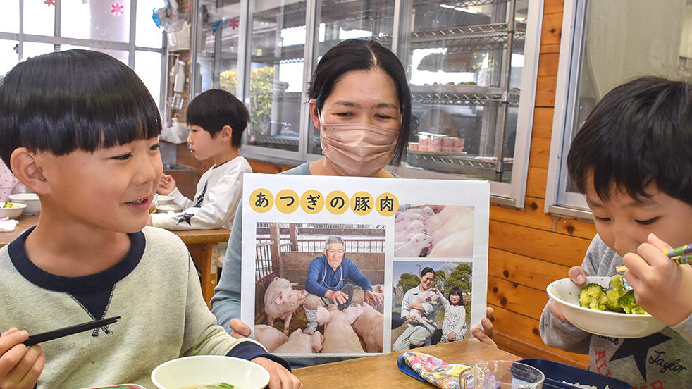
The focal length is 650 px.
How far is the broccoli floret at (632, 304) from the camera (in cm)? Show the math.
Edge pixels: (628, 291), (642, 314)
Actual size ≈ 4.9 cm
Size in pixels = √((642 - 628)² + (314 - 291)²) = 27 px
Distance = focal length · actual size / size in pixels = 650 · 4.9 / 27 = 118.0 cm
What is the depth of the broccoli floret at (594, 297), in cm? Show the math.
Edge pixels: (578, 296), (606, 296)
Actual size ≈ 5.1 cm
Size in pixels = 606 - 578 = 28 px
Distance = focal length · actual size / size in pixels = 650 · 5.1 / 28 = 118.4 cm
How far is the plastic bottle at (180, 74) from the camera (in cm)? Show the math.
Edge pixels: (180, 60), (178, 93)
Actual size ≈ 38.1 cm
Size in pixels = √((180 - 178)² + (93 - 60)²) = 33 px
Distance = focal length · actual size / size in pixels = 650 · 38.1 / 33 = 750.5 cm
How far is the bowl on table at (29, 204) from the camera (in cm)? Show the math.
Edge pixels: (9, 200), (40, 200)
Actual size ≈ 15.1 cm
Size in pixels = 40 - 9 = 31 px
Distance = focal length · actual size / size in pixels = 650 · 15.1 / 31 = 316.6 cm
